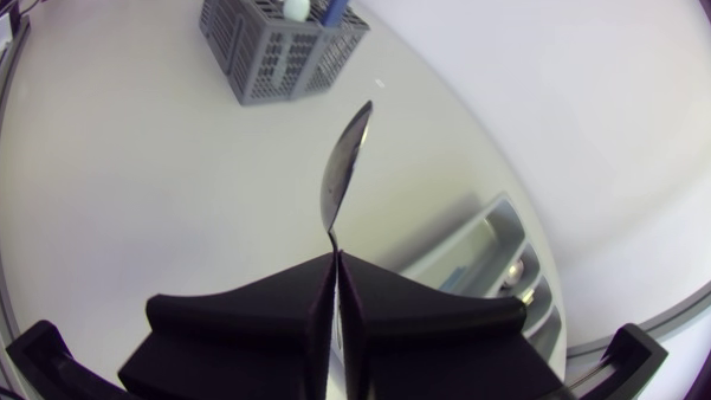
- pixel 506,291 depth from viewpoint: 36.4 cm.
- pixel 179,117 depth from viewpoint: 23.7 cm.
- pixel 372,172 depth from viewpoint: 34.2 cm.
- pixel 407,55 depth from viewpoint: 60.1 cm.
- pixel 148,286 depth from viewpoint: 16.2 cm.
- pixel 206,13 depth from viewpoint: 26.8 cm.
